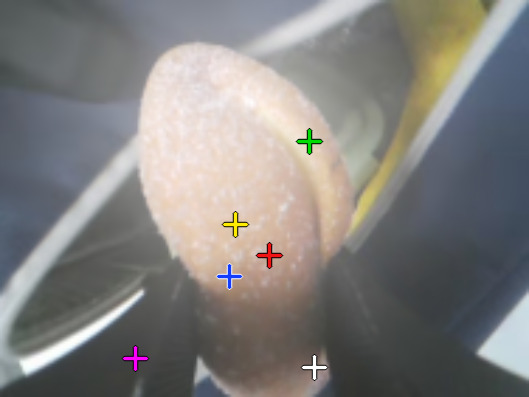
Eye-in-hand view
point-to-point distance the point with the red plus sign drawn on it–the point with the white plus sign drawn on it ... 3.9 cm
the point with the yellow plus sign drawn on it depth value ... 9.0 cm
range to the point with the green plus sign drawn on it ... 9.5 cm
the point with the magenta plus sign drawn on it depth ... 6.5 cm
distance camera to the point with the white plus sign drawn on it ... 10.9 cm
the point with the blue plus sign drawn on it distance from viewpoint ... 9.2 cm
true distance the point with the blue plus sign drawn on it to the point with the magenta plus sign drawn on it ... 3.0 cm
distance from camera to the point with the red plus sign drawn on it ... 9.2 cm
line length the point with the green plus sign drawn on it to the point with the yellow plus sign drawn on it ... 2.6 cm
